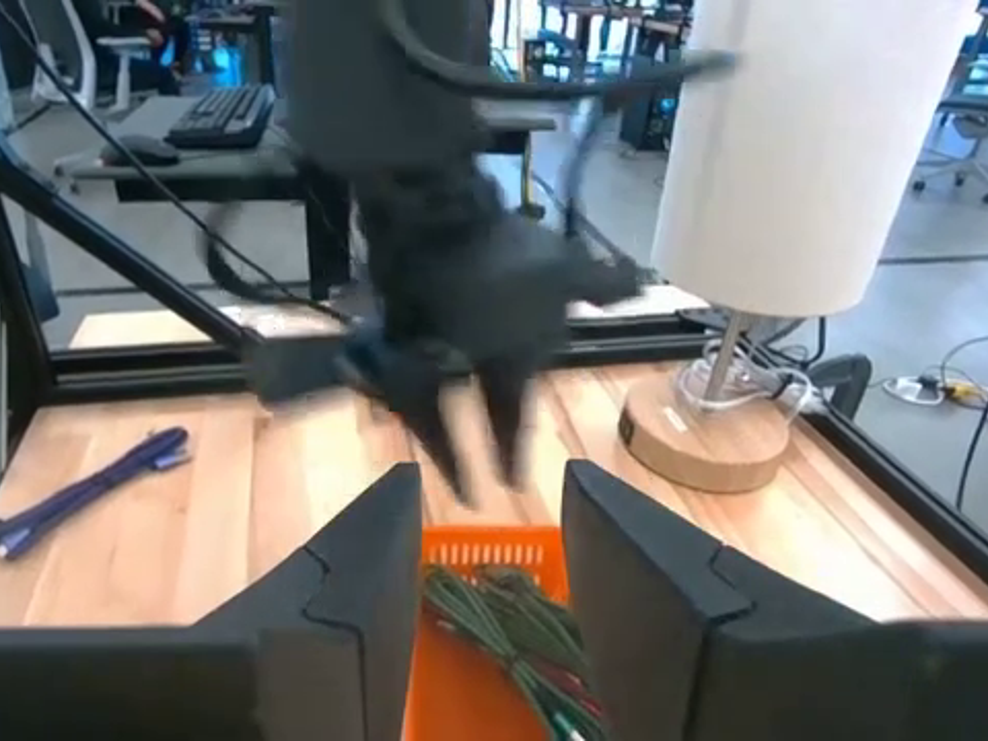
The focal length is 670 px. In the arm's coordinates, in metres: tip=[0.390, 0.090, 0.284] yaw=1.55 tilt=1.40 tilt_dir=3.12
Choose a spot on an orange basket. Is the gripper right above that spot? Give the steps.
Orange basket: at (464, 698)
Spot straight below the gripper: below the picture
Error right in the picture ≈ 0.015 m
Error up in the picture ≈ 0.152 m
Picture right, in the arm's axes = (cos(yaw), sin(yaw)) = (cos(1.55), sin(1.55)) = (0.021, 1.000)
Picture up, in the arm's axes = (-sin(yaw), cos(yaw)) = (-1.000, 0.021)
Move = error right * picture right + error up * picture up = 0.015 * (0.021, 1.000) + 0.152 * (-1.000, 0.021) = (-0.152, 0.018) m
New position = tip + move = (0.390, 0.090) + (-0.152, 0.018) = (0.238, 0.108) m
Length of the move = sqrt((-0.152)^2 + 0.018^2) = 0.153 m
Lined up (within 0.02 m)? 0.153 >= 0.02, so no
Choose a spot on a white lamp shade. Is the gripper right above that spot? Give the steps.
White lamp shade: at (797, 140)
Spot straight below the gripper: below the picture
Error right in the picture ≈ 0.215 m
Error up in the picture ≈ 0.343 m
Picture right, in the arm's axes = (cos(yaw), sin(yaw)) = (cos(1.55), sin(1.55)) = (0.021, 1.000)
Picture up, in the arm's axes = (-sin(yaw), cos(yaw)) = (-1.000, 0.021)
Move = error right * picture right + error up * picture up = 0.215 * (0.021, 1.000) + 0.343 * (-1.000, 0.021) = (-0.338, 0.222) m
New position = tip + move = (0.390, 0.090) + (-0.338, 0.222) = (0.052, 0.312) m
Length of the move = sqrt((-0.338)^2 + 0.222^2) = 0.404 m
Lined up (within 0.02 m)? 0.404 >= 0.02, so no
